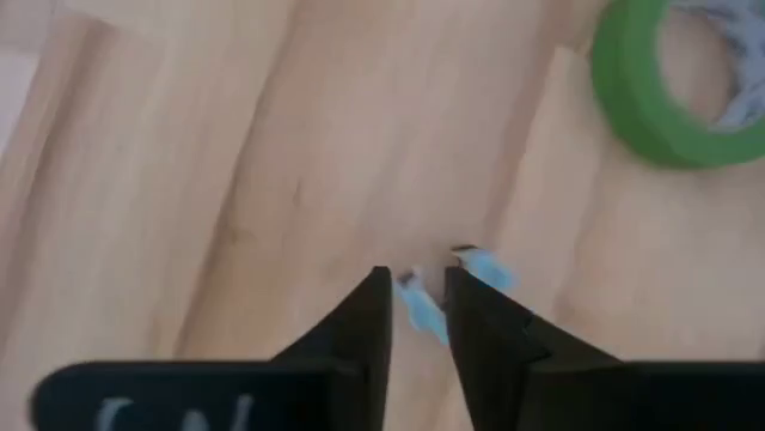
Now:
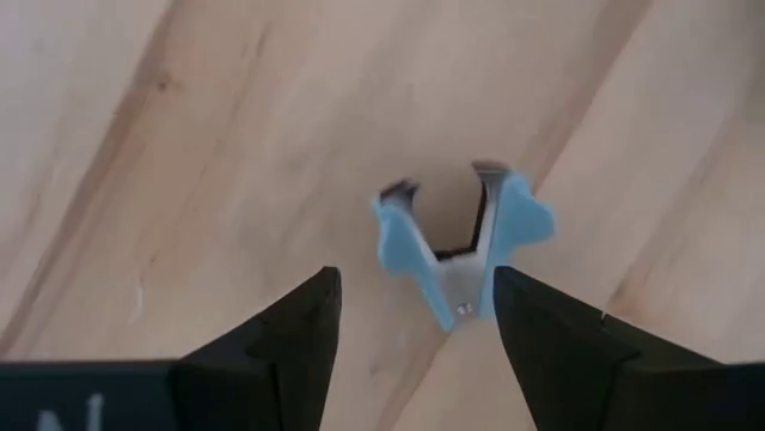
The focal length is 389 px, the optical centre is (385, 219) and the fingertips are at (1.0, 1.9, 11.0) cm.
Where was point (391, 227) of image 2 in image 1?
[414, 302]
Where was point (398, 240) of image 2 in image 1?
[419, 308]
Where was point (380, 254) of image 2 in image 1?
[411, 320]
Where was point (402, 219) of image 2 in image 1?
[420, 294]
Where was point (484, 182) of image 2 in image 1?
[459, 257]
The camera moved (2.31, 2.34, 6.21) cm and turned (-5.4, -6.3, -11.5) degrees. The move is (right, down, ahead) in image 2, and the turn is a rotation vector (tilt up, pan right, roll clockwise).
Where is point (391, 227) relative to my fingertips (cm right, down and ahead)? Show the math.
Same point in image 1: (414, 302)
Lens distortion: small
Without the rotation = (414, 302) rotated by (5.4, 6.3, 11.5) degrees = (443, 274)
Shift in x = 443 − 391 = 52 px
Pixels from centre = 443 − 385 = 58 px
Depth = (focal length × move right − pixels from centre × move ahead) / shift = (389 × 2.31 − 58 × 6.21) / 52 = (898.59 − 360.18) / 52 = 538.41 / 52 = 10.4 cm
Right of the camera = (x − centre x) × depth / focal length = (391 − 385) × 10.4 / 389 = 0.2 cm
Down from the camera = (y − centre y) × depth / focal length = (227 − 219) × 10.4 / 389 = 0.2 cm
Offset = (right, down, depth) − fingertips = (0.2, 0.2, 10.4) − (1.0, 1.9, 11.0) = (-0.8, -1.7, -0.6) cm
Between the fingers? maybe
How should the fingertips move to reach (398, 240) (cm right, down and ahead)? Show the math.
Same point in image 1: (419, 308)
Lens distortion: small
Without the rotation = (419, 308) rotated by (5.4, 6.3, 11.5) degrees = (447, 280)
Shift in x = 447 − 398 = 49 px
Pixels from centre = 447 − 385 = 62 px
Depth = (focal length × move right − pixels from centre × move ahead) / shift = (389 × 2.31 − 62 × 6.21) / 49 = (898.59 − 385.02) / 49 = 513.57 / 49 = 10.5 cm
Right of the camera = (x − centre x) × depth / focal length = (398 − 385) × 10.5 / 389 = 0.4 cm
Down from the camera = (y − centre y) × depth / focal length = (240 − 219) × 10.5 / 389 = 0.6 cm
Offset = (right, down, depth) − fingertips = (0.4, 0.6, 10.5) − (1.0, 1.9, 11.0) = (-0.6, -1.3, -0.5) cm
Between the fingers? maybe
